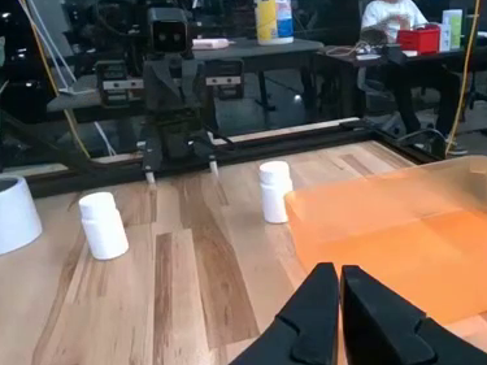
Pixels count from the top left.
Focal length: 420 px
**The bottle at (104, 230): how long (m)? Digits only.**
0.077

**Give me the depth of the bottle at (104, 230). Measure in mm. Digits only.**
475

